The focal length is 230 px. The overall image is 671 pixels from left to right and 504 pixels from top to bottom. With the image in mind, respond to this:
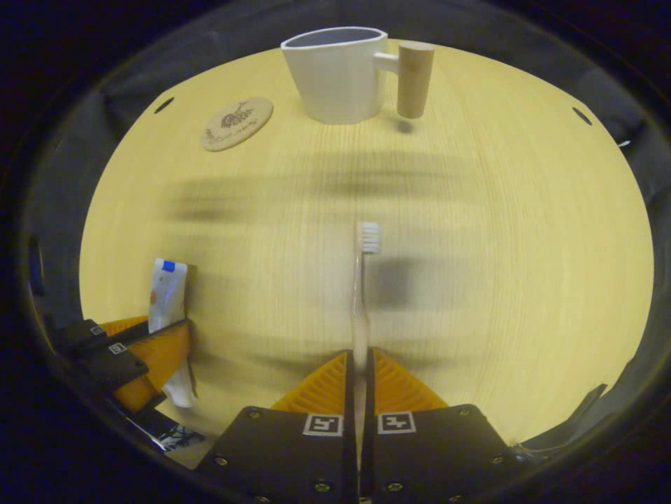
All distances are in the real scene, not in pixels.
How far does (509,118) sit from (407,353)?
1.000ft

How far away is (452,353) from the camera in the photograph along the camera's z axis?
13.9 cm

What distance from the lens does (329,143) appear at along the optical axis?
0.606 feet

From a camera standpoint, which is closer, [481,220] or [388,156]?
[481,220]

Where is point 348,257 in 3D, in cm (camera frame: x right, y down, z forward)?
(0.9, 0.5, 16.5)

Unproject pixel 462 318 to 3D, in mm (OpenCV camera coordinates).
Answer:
(94, 57, 143)

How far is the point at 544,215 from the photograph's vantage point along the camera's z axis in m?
0.138

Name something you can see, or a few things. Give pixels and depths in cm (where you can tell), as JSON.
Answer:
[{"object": "cup", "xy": [334, 73]}, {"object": "toothbrush", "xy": [361, 329], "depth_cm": 15.3}, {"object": "coaster", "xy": [237, 123], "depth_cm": 20.5}]

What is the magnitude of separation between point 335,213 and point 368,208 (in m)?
0.026

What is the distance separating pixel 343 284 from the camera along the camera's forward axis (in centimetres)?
16.3

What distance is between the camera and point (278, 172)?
0.188 meters

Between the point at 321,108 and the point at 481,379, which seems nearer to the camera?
the point at 481,379

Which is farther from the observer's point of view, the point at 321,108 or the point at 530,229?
the point at 321,108

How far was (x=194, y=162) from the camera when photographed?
0.686ft

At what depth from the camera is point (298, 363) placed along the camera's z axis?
0.157 m

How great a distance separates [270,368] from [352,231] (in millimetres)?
144

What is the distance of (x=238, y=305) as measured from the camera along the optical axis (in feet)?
0.572

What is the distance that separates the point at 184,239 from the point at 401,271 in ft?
0.688
